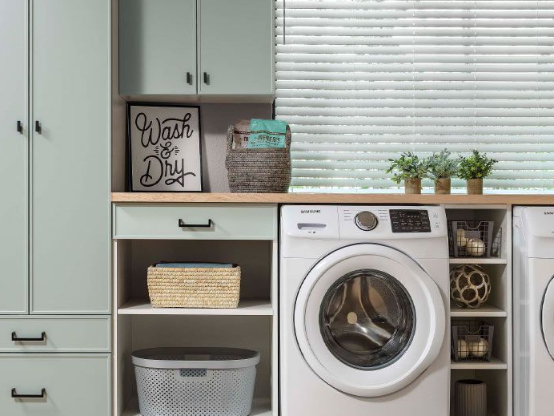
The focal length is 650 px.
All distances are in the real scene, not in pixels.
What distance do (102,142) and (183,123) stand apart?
51 cm

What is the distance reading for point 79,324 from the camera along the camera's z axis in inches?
97.7

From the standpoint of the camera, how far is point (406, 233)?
7.47 ft

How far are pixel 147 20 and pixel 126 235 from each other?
0.85 m

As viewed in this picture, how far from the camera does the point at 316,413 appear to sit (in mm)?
2251

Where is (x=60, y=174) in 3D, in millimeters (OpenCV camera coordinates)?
(-796, -124, 2484)

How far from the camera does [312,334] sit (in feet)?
7.33

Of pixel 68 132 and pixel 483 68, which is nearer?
pixel 68 132

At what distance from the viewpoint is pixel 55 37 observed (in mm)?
2486

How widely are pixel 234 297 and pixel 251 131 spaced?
0.66 meters

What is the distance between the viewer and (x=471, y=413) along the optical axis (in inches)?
96.8

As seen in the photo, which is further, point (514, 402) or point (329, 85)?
point (329, 85)

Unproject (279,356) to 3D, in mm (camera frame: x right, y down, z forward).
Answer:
(9, 563, 2483)

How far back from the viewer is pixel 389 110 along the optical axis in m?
2.97

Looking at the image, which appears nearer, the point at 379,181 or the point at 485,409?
the point at 485,409

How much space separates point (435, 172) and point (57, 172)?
4.81ft

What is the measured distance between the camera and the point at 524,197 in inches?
92.9

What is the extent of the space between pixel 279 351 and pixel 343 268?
472mm

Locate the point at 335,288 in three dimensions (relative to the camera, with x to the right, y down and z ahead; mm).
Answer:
(208, 282, 2286)

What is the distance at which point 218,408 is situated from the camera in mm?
2485

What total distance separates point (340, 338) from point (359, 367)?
121 millimetres
